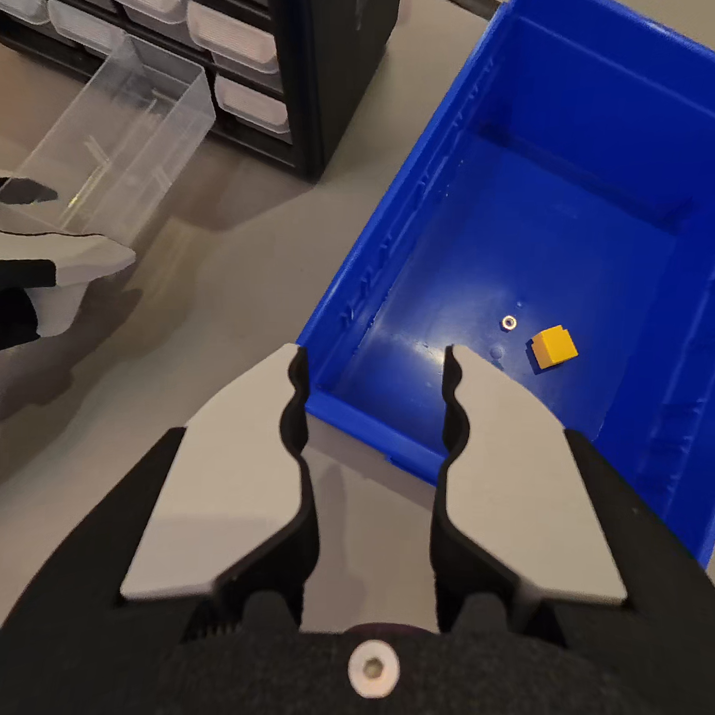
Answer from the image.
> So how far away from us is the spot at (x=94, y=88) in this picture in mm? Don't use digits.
two hundred eighty millimetres
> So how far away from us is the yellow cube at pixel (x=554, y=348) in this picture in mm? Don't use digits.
two hundred eighty-two millimetres
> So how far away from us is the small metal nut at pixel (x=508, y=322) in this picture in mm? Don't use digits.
three hundred eight millimetres
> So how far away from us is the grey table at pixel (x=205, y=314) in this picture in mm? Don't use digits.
three hundred eight millimetres
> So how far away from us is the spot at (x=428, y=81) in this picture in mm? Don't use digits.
three hundred sixty-two millimetres
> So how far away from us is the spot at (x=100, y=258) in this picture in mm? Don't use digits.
two hundred forty-six millimetres
